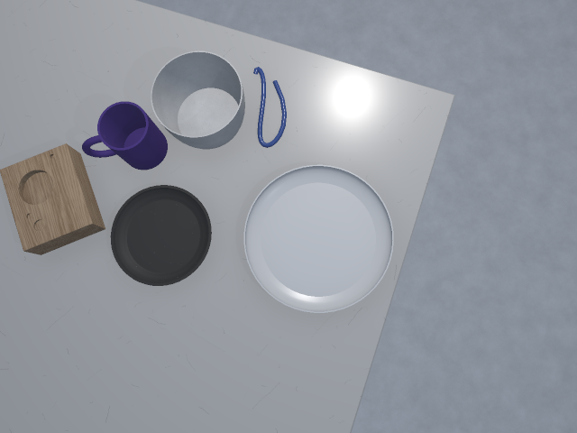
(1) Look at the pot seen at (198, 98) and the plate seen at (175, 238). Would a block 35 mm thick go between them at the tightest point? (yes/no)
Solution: yes
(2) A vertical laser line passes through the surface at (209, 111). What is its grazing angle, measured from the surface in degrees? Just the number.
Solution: 90
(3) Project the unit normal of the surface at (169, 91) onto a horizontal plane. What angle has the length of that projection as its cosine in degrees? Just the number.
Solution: 8
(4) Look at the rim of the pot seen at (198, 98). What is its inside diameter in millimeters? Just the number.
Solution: 117
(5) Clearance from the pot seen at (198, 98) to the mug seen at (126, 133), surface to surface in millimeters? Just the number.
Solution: 10
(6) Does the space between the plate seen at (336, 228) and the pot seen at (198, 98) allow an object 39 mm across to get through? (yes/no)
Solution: yes
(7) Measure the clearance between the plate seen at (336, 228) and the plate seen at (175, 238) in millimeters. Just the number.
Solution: 46
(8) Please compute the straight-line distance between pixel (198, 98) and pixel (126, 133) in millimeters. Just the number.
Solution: 117
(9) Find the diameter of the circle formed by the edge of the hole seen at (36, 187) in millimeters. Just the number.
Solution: 49
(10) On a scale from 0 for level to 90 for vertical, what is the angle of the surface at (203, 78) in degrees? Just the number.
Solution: 76
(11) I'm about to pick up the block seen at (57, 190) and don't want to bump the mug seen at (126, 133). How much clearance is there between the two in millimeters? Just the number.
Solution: 22
